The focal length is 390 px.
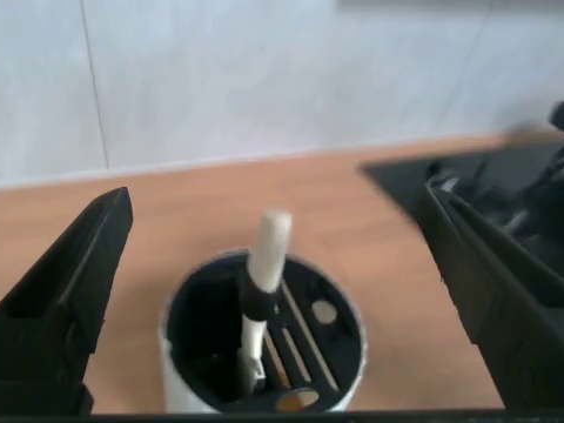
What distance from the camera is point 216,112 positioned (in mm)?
707

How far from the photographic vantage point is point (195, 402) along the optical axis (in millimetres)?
213

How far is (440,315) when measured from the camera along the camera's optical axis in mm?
584

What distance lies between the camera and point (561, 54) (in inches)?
39.73

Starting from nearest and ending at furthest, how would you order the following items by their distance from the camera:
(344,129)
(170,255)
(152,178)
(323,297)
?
1. (323,297)
2. (170,255)
3. (152,178)
4. (344,129)

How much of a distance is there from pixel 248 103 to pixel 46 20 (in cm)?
35.2

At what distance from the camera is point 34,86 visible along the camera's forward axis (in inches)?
21.55

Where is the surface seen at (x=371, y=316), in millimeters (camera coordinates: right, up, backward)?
(127, -150, -550)

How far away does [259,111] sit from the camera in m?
0.744

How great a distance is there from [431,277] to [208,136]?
474 millimetres

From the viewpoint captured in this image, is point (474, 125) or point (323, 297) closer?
point (323, 297)

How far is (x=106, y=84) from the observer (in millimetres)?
590

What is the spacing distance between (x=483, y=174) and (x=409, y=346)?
0.607 m

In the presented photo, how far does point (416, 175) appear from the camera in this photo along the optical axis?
35.33 inches

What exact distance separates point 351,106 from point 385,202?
0.728ft

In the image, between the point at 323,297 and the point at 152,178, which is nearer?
the point at 323,297

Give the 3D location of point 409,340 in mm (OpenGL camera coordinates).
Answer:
(174, -178, -535)
